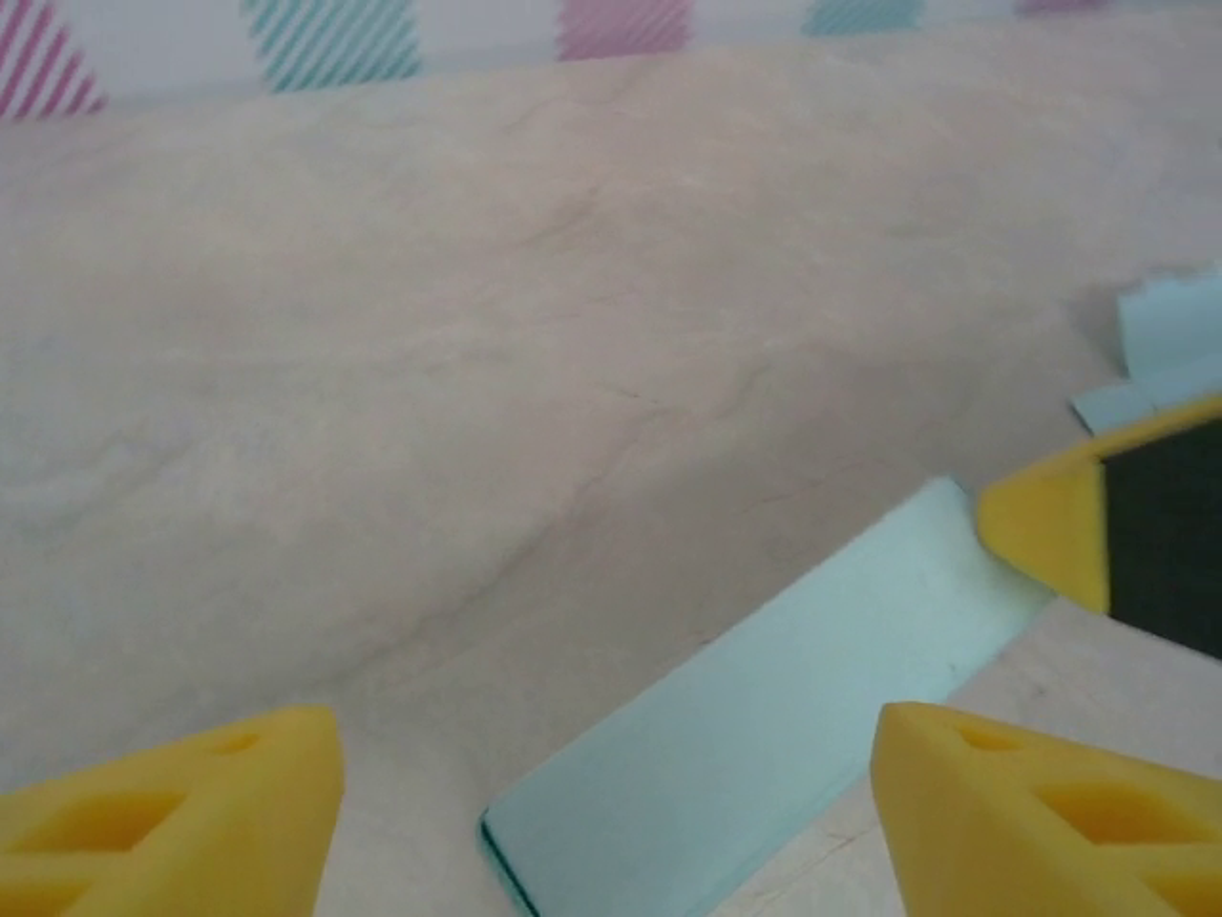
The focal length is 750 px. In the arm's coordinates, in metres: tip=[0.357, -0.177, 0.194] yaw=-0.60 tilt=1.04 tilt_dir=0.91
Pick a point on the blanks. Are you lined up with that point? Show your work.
Blanks: pixel (1165, 344)
Going straight down, the gripper lands at: (569, 828)
Gap right in the image ≈ 0.297 m
Gap up in the image ≈ 0.227 m
Image right, in the arm's axes = (cos(yaw), sin(yaw)) = (cos(-0.60), sin(-0.60)) = (0.825, -0.565)
Image up, in the arm's axes = (-sin(yaw), cos(yaw)) = (0.565, 0.825)
Move = gap right * image right + gap up * image up = 0.297 * (0.825, -0.565) + 0.227 * (0.565, 0.825) = (0.373, 0.019) m
New position = tip + move = (0.357, -0.177) + (0.373, 0.019) = (0.730, -0.158) m
Distance to move = sqrt(0.373^2 + 0.019^2) = 0.373 m
Lined up (within 0.02 m)? 0.373 >= 0.02, so no
